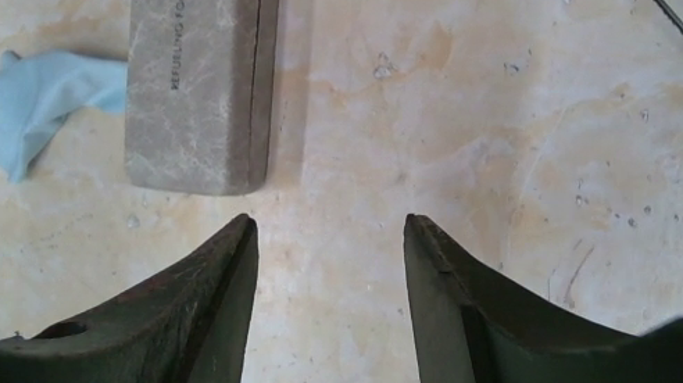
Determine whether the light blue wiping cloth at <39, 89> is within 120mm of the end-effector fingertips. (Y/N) N
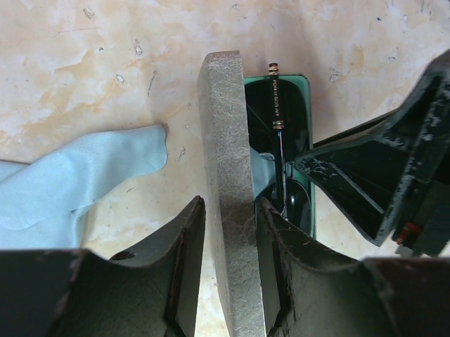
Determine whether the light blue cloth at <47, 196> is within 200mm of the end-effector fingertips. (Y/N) Y
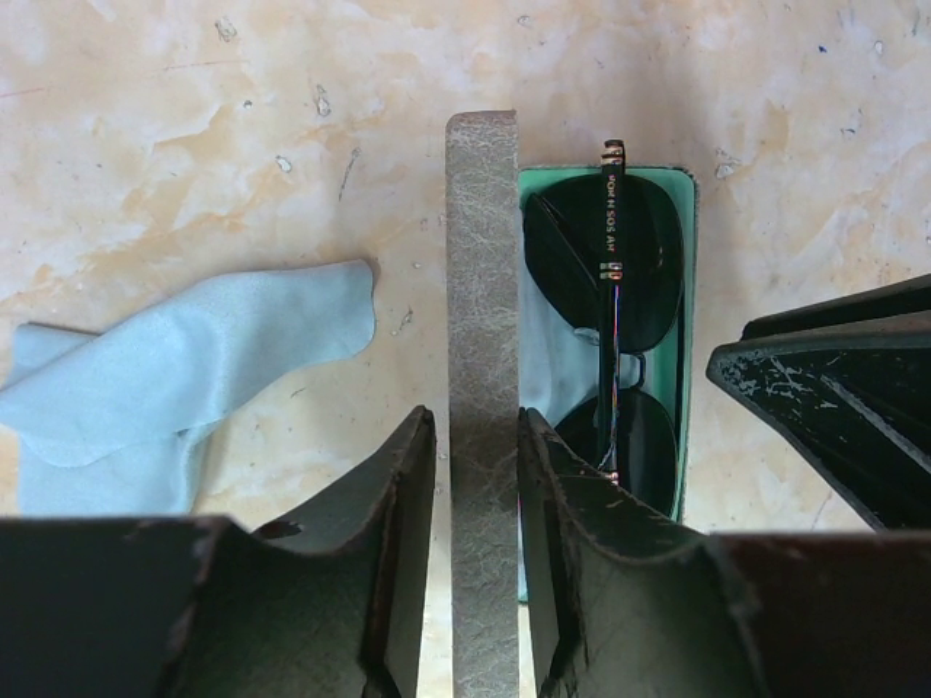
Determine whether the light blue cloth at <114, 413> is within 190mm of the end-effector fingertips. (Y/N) Y
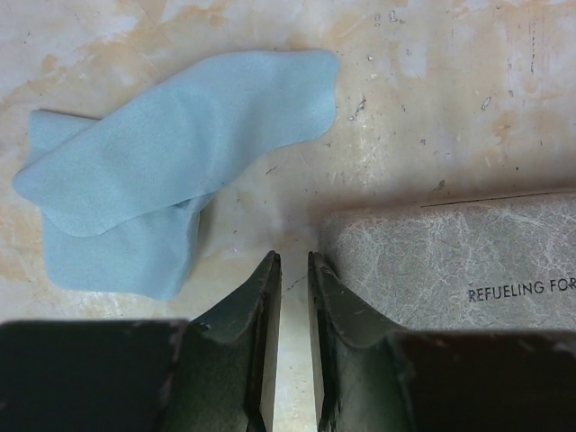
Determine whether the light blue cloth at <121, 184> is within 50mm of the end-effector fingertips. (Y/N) N
